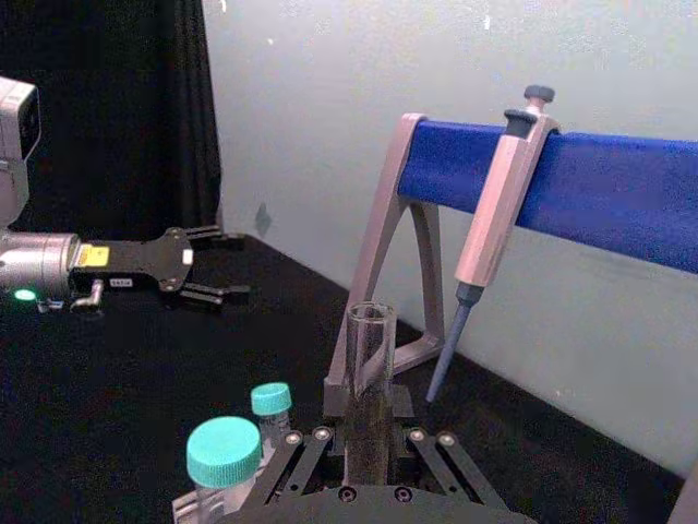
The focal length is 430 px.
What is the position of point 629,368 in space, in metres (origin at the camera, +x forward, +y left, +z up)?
(0.377, -0.251, -0.094)

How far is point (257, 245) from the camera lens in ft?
2.883

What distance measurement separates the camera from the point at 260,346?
520 mm

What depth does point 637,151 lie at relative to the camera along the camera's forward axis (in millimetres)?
249

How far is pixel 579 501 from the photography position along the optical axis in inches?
12.81

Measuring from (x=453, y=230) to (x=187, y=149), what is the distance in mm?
684

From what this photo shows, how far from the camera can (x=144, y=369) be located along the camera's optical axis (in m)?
0.465

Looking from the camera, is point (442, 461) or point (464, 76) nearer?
point (442, 461)

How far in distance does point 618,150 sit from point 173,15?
913 mm

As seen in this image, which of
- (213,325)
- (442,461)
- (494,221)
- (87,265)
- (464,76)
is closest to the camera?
(442,461)

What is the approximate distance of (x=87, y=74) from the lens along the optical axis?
2.699 ft

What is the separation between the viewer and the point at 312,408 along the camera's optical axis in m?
0.416

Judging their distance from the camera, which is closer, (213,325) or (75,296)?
(75,296)

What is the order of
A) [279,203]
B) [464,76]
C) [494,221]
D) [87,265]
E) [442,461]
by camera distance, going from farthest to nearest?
[279,203], [464,76], [87,265], [494,221], [442,461]

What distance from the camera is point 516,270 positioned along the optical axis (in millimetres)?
449

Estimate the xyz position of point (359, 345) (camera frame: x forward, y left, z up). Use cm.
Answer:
(13.7, -0.4, -2.6)

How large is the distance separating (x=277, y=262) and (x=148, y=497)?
1.653 ft

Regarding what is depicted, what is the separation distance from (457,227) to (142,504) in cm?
40.1

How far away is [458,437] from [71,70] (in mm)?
913

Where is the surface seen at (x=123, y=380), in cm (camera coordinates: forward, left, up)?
(44.6, 23.3, -12.3)

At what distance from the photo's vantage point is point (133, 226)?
0.948 metres

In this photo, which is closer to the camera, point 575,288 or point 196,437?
point 196,437

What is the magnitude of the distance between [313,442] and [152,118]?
956 mm
